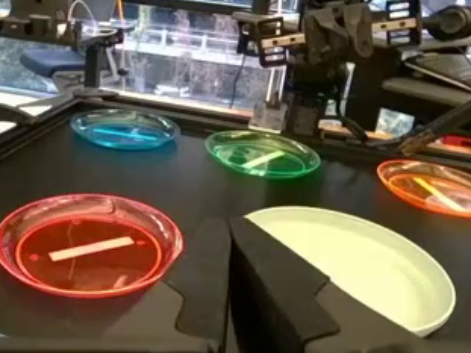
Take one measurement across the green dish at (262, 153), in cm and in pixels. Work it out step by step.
Actual size ≈ 15.5 cm
Edges: (205, 146), (320, 163)
Apparent size = √((320 − 205)² + (163 − 146)²) = 116 px
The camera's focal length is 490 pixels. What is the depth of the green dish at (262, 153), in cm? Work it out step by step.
Distance = focal length × actual size ÷ apparent size = 490 × 15.5 ÷ 116 = 65.5 cm
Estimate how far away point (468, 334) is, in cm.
37.3
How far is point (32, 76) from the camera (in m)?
3.456
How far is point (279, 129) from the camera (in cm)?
75.2
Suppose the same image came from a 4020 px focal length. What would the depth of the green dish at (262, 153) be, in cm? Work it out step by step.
Distance = focal length × actual size ÷ apparent size = 4020 × 15.5 ÷ 116 = 537.2 cm
